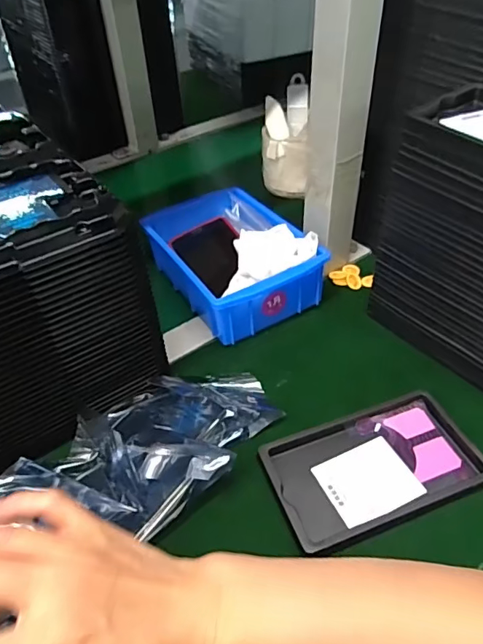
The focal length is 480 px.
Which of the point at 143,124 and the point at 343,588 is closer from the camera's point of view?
the point at 343,588

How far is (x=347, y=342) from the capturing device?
0.49 metres

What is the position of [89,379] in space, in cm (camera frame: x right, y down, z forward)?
(-12.6, 4.7, 40.0)

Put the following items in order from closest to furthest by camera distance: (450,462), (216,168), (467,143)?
(467,143), (450,462), (216,168)

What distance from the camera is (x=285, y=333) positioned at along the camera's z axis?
0.50 metres

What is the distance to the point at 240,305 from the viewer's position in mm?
460

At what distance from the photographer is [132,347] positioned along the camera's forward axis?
1.326ft

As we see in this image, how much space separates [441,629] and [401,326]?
289mm

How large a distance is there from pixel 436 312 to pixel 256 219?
23.8 centimetres

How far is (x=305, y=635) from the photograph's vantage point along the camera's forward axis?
0.802ft

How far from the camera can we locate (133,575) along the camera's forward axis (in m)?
0.24

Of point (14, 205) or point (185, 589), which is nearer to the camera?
point (185, 589)

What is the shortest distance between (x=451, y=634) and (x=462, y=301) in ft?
0.84

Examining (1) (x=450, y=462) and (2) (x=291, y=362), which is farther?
(2) (x=291, y=362)

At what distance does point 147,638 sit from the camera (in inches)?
8.95

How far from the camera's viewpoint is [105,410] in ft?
1.38

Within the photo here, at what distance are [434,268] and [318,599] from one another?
28.3cm

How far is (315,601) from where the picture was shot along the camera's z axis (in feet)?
0.83

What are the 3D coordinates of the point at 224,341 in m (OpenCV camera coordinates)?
(-0.017, 0.019, 0.485)

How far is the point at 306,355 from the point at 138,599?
11.43 inches

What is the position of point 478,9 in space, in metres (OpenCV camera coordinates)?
(0.195, -0.257, 0.400)

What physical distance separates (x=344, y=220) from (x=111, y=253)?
27.8cm

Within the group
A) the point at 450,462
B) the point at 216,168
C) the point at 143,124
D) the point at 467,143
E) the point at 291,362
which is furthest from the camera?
the point at 216,168
